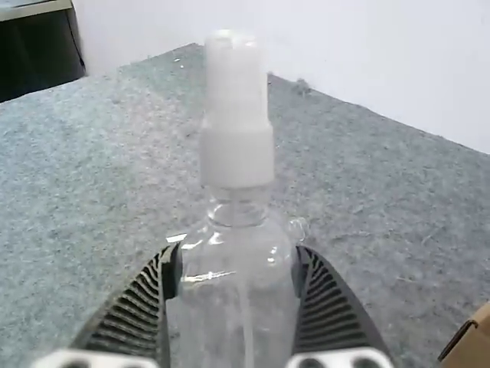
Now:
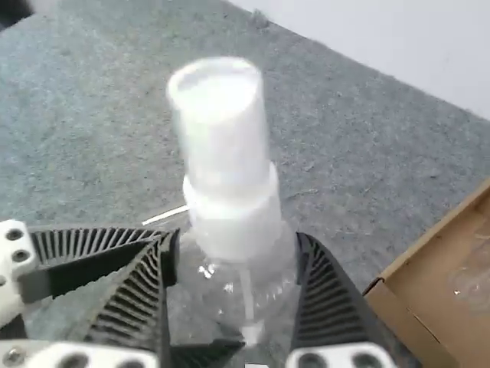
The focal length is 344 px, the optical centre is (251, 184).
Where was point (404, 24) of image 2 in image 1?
[453, 82]
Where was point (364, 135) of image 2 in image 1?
[418, 185]
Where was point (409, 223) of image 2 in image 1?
[486, 278]
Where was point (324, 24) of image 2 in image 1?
[367, 88]
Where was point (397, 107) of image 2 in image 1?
[451, 163]
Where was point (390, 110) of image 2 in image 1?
[444, 165]
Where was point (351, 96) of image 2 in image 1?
[399, 150]
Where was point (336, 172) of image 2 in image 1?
[389, 218]
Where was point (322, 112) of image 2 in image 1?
[369, 161]
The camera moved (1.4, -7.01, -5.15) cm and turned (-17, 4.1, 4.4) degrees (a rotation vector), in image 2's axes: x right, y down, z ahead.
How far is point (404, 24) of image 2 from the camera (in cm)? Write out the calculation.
In image 1: (453, 82)
Lens distortion: small
Without the rotation = (453, 82) rotated by (17, -4.1, -4.4) degrees = (435, -54)
Parallax in y = -54 - 24 = -78 px
Pixels from centre = -54 - 184 = -238 px
Depth = (focal length · move down - pixels from centre · move ahead) / parallax = (344 · (-7.01) - (-238) · (-5.15)) / (-78) = (-2411.44 - 1225.7) / (-78) = -3637.14 / (-78) = 46.6 cm
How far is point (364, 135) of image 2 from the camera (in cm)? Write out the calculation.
In image 1: (418, 185)
Lens distortion: small
Without the rotation = (418, 185) rotated by (17, -4.1, -4.4) degrees = (391, 69)
Parallax in y = 69 - 135 = -66 px
Pixels from centre = 69 - 184 = -115 px
Depth = (focal length · move down - pixels from centre · move ahead) / parallax = (344 · (-7.01) - (-115) · (-5.15)) / (-66) = (-2411.44 - 592.25) / (-66) = -3003.69 / (-66) = 45.5 cm
